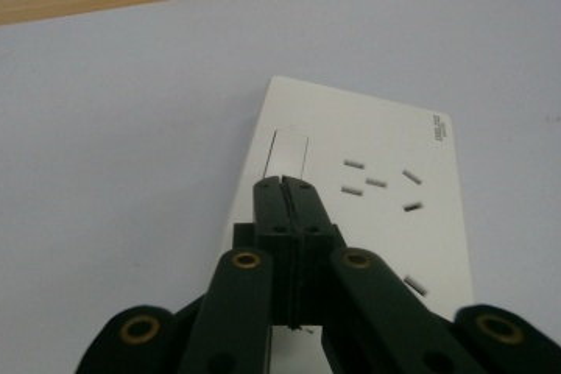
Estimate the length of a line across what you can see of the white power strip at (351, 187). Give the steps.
Physical size: about 8.4 cm
Edges: (248, 157), (463, 221)
Size in the image = sqrt((463 - 248)^2 + (221 - 157)^2) = 224 px
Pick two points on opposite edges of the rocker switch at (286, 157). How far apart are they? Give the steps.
Physical size: about 1.3 cm
Edges: (271, 154), (304, 161)
Size in the image = sqrt((304 - 271)^2 + (161 - 154)^2) = 34 px
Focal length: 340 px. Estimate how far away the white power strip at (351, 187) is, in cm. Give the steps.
Distance from the camera = focal length * physical size / size in the image = 340 * 8.4 / 224 = 12.8 cm
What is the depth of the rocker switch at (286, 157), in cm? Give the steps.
Distance from the camera = focal length * physical size / size in the image = 340 * 1.3 / 34 = 13.0 cm
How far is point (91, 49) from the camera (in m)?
0.195
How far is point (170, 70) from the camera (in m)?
0.190
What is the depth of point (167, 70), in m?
0.190
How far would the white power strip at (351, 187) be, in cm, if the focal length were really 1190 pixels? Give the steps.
Distance from the camera = focal length * physical size / size in the image = 1190 * 8.4 / 224 = 44.6 cm
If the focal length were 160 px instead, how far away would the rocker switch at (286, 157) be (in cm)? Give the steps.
Distance from the camera = focal length * physical size / size in the image = 160 * 1.3 / 34 = 6.1 cm
